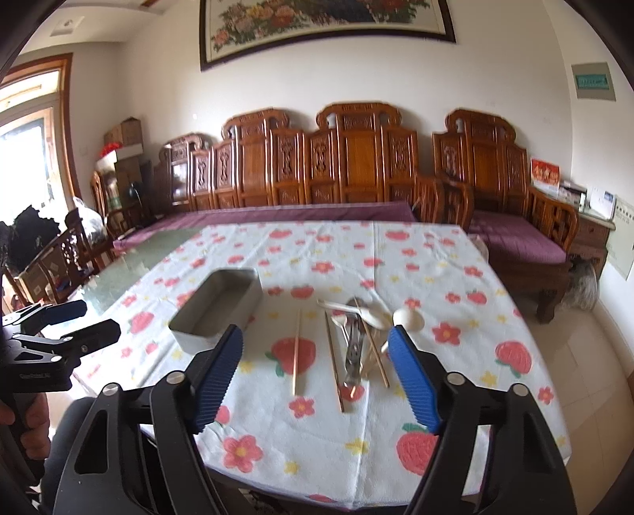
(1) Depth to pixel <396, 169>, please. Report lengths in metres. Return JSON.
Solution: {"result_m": 1.31}
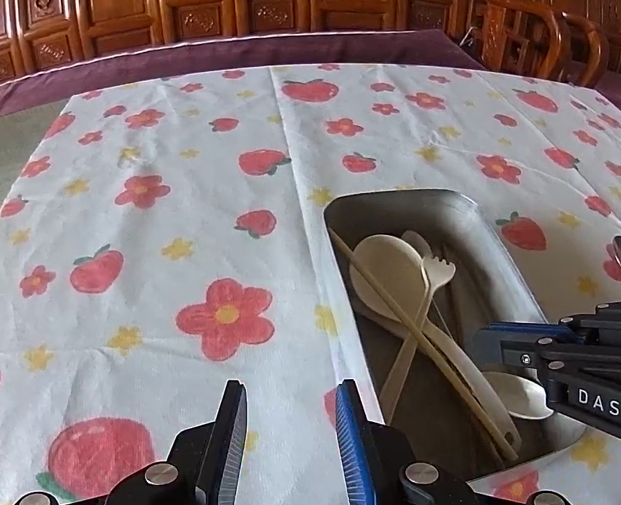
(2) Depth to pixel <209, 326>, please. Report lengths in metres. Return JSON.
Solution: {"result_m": 0.29}
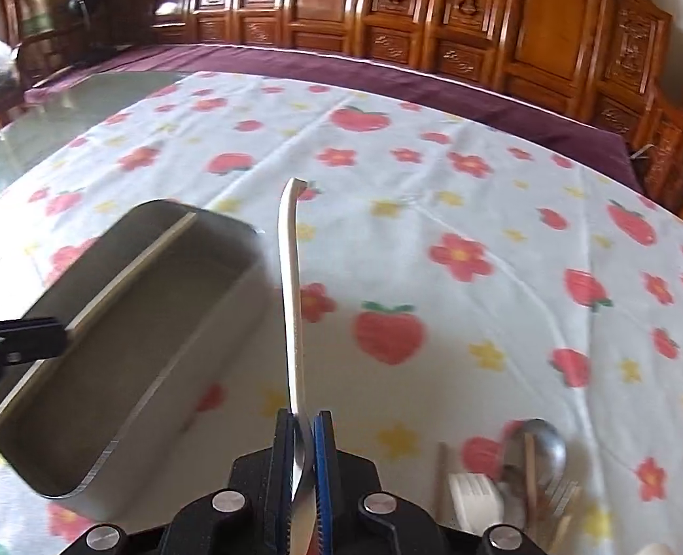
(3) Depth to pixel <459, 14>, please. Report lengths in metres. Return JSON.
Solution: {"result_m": 0.96}
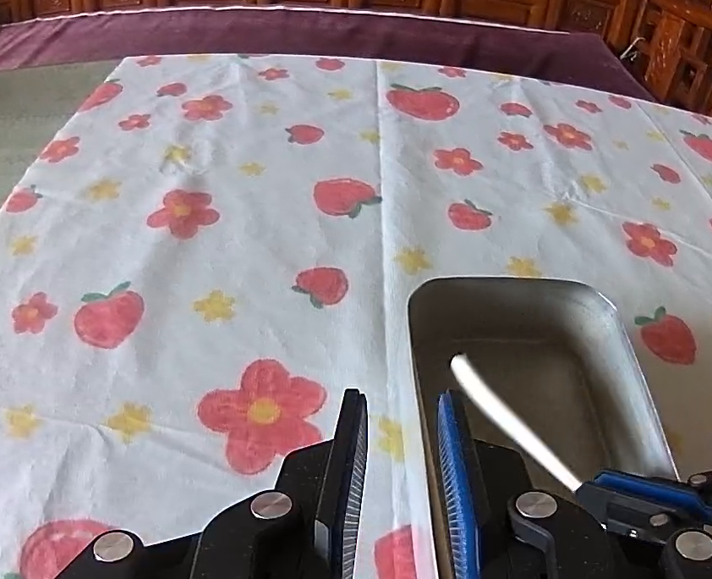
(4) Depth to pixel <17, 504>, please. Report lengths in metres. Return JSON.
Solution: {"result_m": 0.22}
